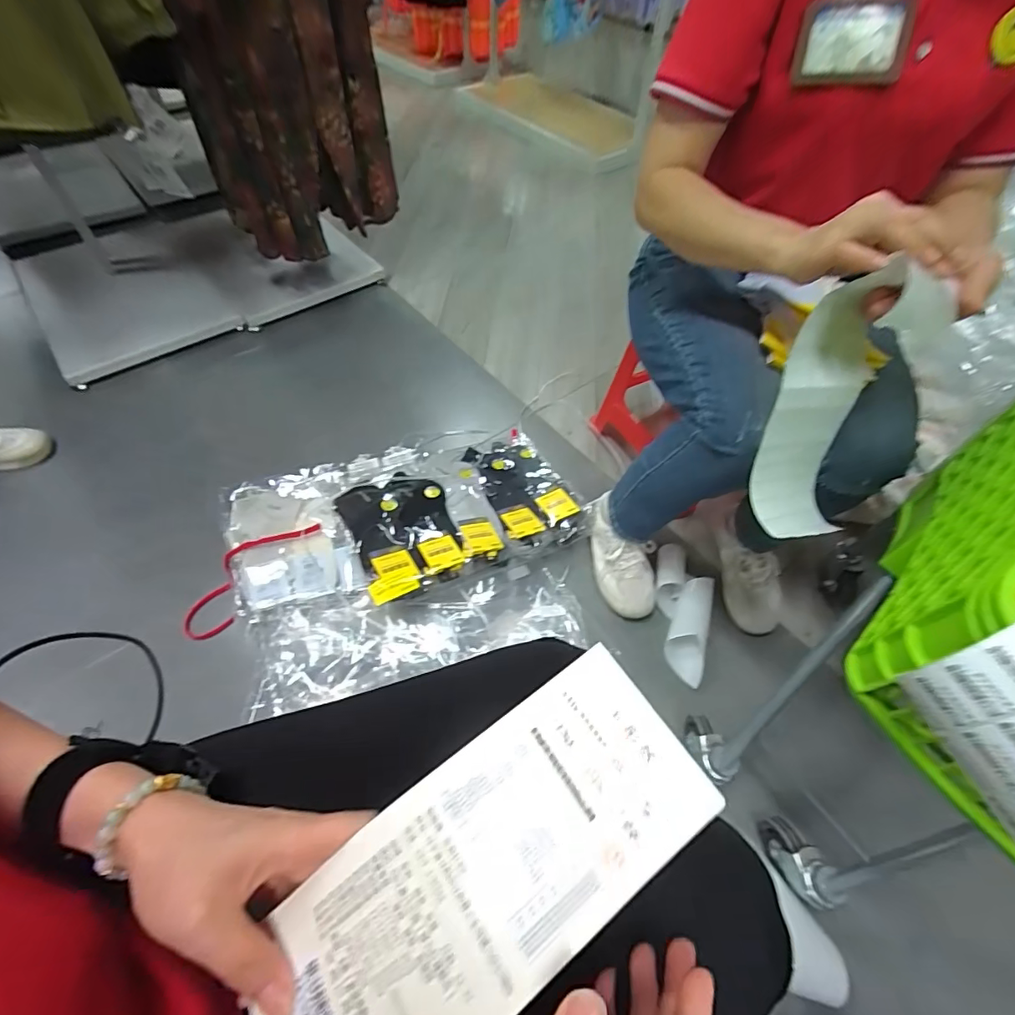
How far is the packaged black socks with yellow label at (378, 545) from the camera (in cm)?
81.5
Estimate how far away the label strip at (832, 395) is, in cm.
50.5
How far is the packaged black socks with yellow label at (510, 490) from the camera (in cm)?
95.3
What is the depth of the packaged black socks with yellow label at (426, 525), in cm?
85.5
